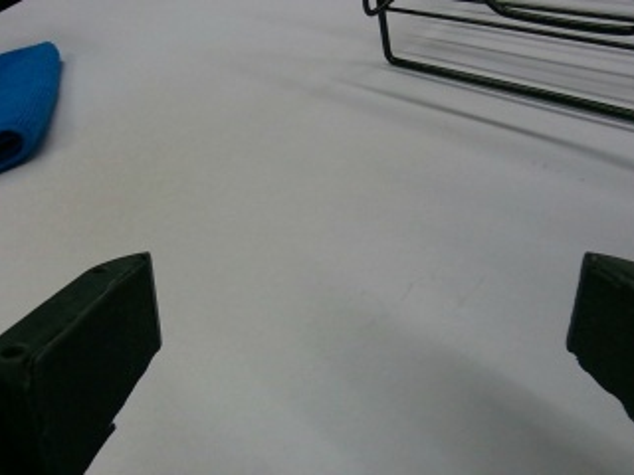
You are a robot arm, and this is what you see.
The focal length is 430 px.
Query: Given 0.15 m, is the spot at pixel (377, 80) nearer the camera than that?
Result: no
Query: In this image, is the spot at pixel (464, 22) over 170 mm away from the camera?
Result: yes
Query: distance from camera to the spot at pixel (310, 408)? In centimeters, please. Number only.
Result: 14.2
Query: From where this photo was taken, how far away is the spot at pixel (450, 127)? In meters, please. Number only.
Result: 0.212
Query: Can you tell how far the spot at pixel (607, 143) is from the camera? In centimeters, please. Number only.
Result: 18.3
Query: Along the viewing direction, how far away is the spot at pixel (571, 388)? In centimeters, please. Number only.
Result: 12.8
